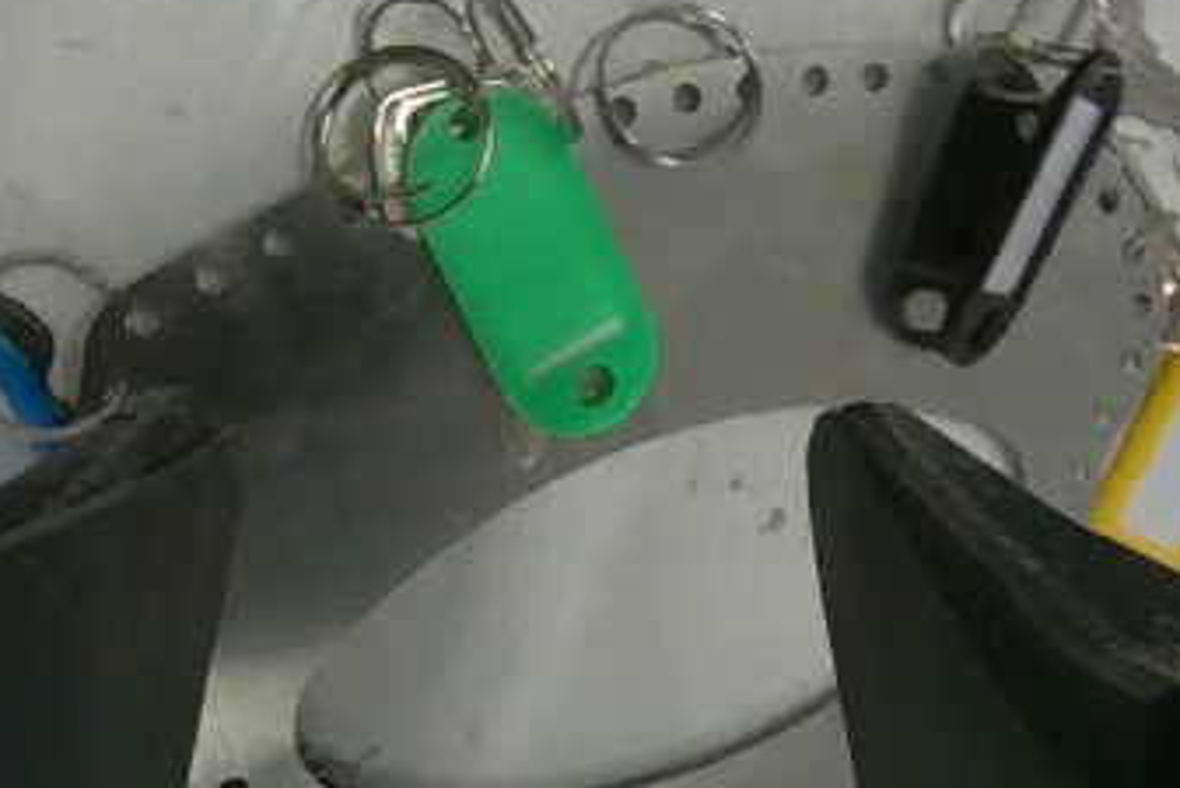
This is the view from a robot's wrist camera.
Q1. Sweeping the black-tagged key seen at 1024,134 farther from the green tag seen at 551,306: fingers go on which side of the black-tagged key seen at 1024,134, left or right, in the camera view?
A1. Left

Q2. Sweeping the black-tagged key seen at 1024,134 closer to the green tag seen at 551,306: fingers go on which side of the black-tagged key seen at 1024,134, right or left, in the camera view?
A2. Right

